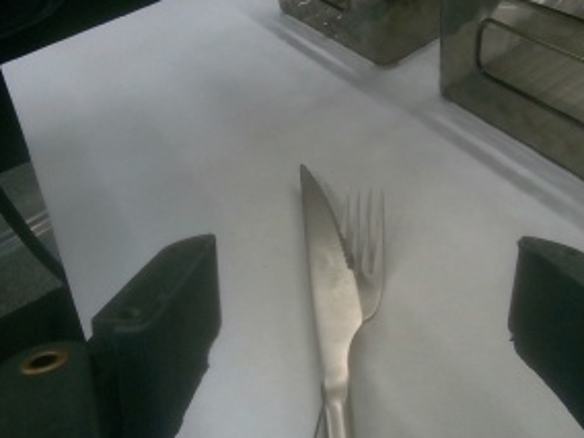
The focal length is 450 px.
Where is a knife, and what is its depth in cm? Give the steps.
Pixel: (332, 276)
Endpoints: (314, 324), (361, 319)
Span in pixels = sqrt((361 - 314)**2 + (324 - 319)**2) = 47 px
Physical span ~ 1.9 cm
Distance from the camera = focal length * physical span / span in pixels = 450 * 1.9 / 47 = 18.2 cm
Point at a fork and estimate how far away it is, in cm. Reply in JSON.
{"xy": [362, 219], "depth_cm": 23.4}
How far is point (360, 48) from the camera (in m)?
0.323
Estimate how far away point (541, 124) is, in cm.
22.6
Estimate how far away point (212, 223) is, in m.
0.250
